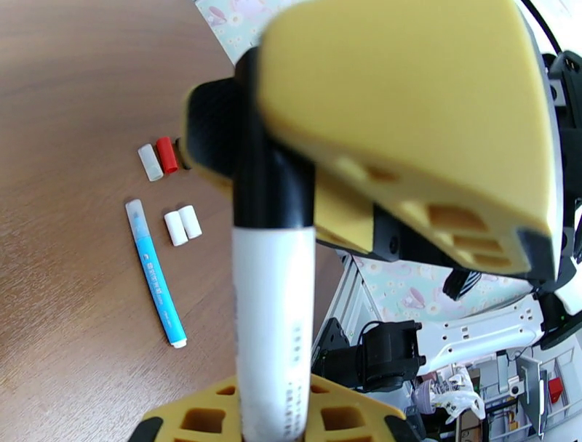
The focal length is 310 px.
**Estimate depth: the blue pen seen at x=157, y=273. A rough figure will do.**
24 cm or so.

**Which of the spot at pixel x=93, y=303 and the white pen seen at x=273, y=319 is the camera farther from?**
The spot at pixel x=93, y=303 is the farther one.

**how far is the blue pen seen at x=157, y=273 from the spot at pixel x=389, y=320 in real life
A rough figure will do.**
My estimate is 61 cm.

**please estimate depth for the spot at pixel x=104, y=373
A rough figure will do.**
Around 18 cm.

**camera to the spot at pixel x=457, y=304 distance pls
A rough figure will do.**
Looks like 61 cm.

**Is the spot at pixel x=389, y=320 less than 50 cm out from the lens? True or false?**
false

